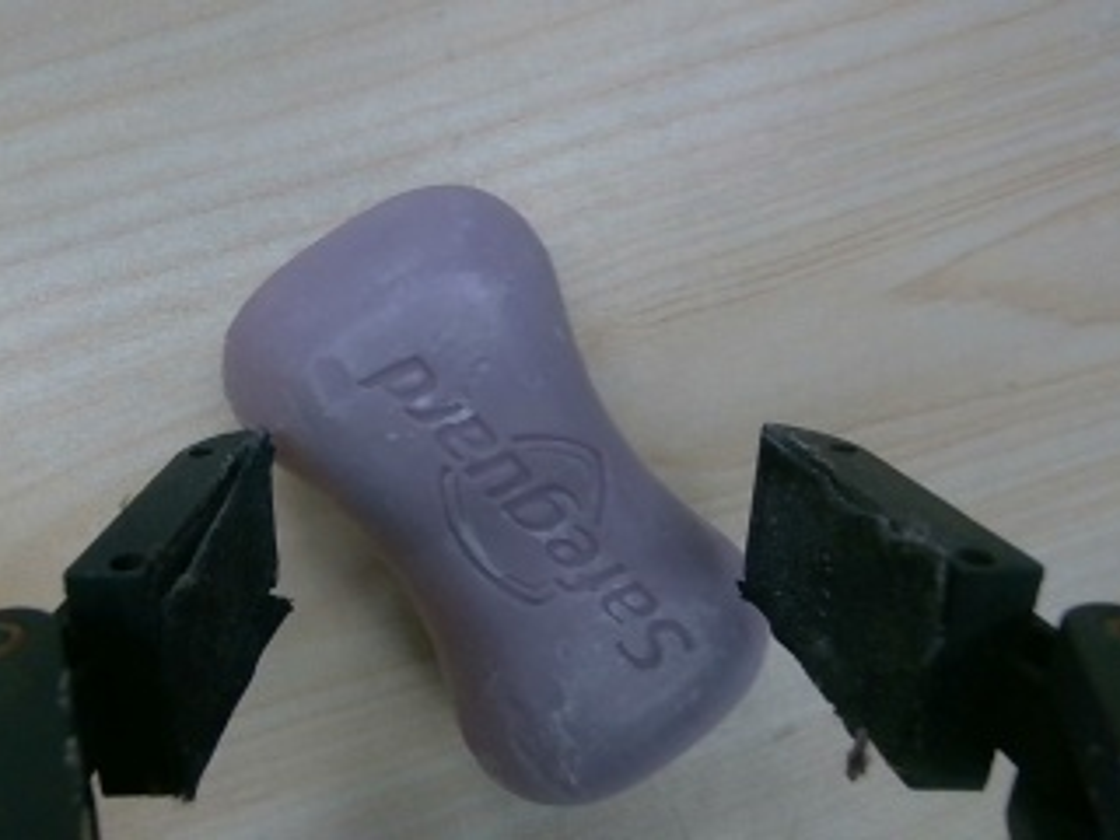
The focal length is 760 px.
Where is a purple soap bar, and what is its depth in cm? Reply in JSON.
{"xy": [407, 376], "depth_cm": 10.3}
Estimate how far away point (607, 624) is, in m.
0.105
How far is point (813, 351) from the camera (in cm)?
14.1
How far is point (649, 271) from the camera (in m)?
0.137
